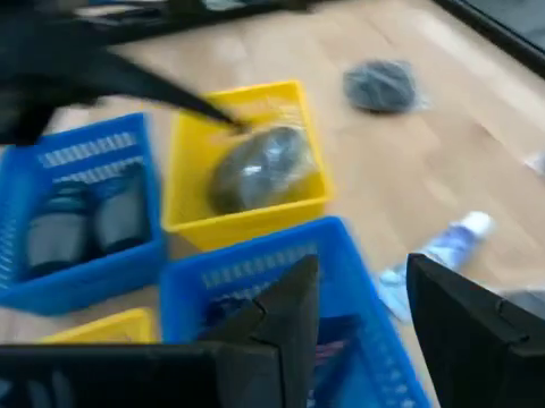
Does the yellow tray at column 265, row 103 fall inside a 100 millimeters radius around the gripper's fingertips?
1. No
2. Yes
Answer: 1.
Which horizontal direction in the frame leads the dark bottle at column 58, row 228 to the yellow tray at column 265, row 103?
1. left
2. right
Answer: 2.
To get the yellow tray at column 265, row 103 onto the dark bottle at column 58, row 228, is the required image direction down or up?
1. up
2. down
Answer: 2.
